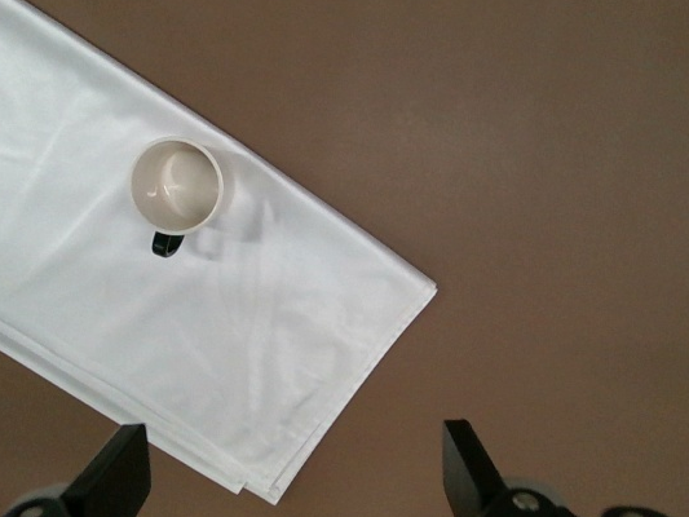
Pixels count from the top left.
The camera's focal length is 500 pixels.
In camera coordinates, the spot at pixel <356, 171> has a depth of 56.4 cm.
Relative to the camera, the spot at pixel <294, 243> sits at a depth of 57.2 cm.
Judging by eye, the spot at pixel <321, 235> is 57.1 cm from the camera.
Looking through the camera, the spot at pixel <212, 516> is about 62.6 cm away.
The camera depth at the spot at pixel <303, 460> is 61.6 cm.
Seen from the camera, the spot at pixel <438, 343> lies at a depth of 59.7 cm.
The spot at pixel <650, 392> has a depth from the camera of 61.2 cm.
